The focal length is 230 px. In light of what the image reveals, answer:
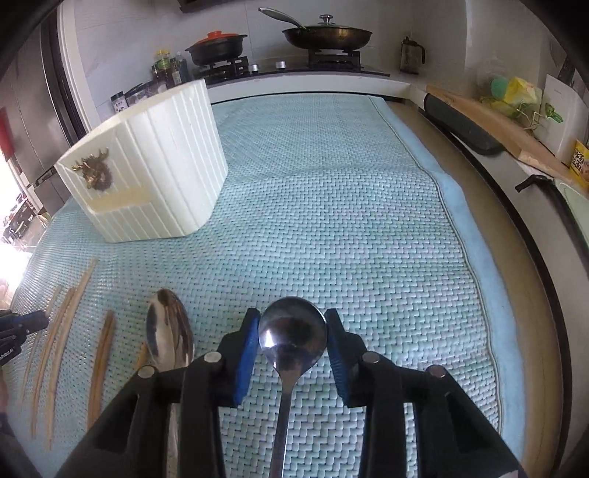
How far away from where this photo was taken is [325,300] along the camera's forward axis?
15.4 cm

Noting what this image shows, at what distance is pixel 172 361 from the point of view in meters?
0.12

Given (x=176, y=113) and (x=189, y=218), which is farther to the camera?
(x=189, y=218)

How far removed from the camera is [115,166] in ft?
0.42

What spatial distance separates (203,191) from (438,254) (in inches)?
8.65

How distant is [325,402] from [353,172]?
21.5 centimetres

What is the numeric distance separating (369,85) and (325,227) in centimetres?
51.3

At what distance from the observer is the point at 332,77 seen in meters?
0.44

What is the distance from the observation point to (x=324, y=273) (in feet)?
0.55

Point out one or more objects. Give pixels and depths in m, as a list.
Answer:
- spoon bowl [292,331]: 0.103 m

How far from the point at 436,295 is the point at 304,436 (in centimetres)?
13.4

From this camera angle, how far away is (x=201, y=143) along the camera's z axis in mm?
185

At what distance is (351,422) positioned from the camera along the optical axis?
0.10 m

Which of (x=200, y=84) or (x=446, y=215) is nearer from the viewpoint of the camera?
(x=200, y=84)

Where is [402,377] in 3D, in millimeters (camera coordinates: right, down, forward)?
(40, 44, 65)

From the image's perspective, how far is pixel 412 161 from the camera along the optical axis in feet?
0.84

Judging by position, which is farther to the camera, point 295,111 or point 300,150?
point 295,111

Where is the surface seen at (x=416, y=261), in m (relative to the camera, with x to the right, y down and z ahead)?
(0.103, 0.006, 0.166)
